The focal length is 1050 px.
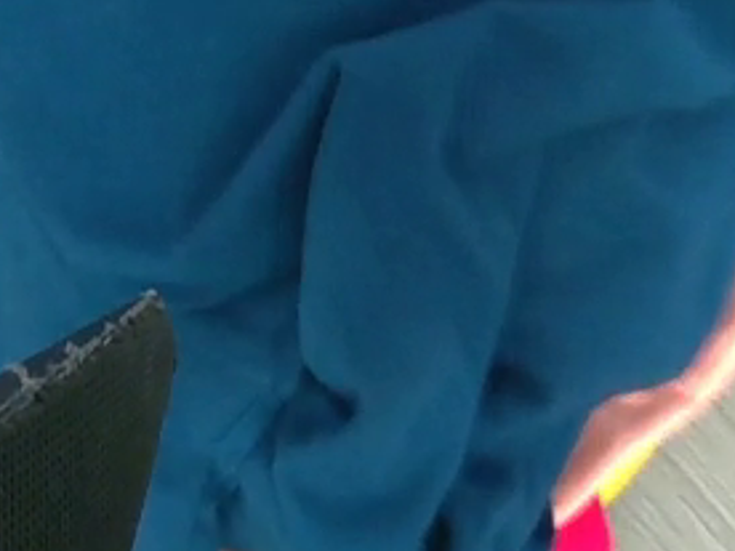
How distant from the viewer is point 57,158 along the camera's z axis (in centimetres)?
21.5

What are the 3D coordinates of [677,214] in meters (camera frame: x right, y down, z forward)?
(0.070, -0.014, 0.231)

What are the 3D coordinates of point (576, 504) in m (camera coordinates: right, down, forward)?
(0.060, 0.065, 0.296)

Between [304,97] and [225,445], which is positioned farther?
[225,445]

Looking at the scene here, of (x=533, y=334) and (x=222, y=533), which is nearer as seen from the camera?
(x=533, y=334)

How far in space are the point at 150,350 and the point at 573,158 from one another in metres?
0.103

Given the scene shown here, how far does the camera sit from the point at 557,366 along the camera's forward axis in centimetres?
23.7

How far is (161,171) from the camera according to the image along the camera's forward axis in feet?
0.689

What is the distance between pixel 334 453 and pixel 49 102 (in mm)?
90

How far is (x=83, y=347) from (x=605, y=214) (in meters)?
0.128

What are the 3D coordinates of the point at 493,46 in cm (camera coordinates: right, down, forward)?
(2.4, -4.3, 19.3)

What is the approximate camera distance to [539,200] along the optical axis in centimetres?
21.7

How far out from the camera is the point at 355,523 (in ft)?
0.729

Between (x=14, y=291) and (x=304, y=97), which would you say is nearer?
(x=304, y=97)

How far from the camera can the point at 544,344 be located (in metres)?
0.235

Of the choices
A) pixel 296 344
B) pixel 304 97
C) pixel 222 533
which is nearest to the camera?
pixel 304 97

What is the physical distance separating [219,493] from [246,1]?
11.4 centimetres

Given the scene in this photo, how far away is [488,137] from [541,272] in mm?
41

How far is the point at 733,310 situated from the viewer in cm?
28.3

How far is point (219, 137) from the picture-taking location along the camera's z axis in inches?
8.13

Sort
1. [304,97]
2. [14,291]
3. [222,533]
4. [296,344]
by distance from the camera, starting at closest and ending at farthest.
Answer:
[304,97], [296,344], [14,291], [222,533]

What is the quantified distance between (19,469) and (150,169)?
10.9 centimetres

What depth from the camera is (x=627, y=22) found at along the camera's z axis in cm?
19.7
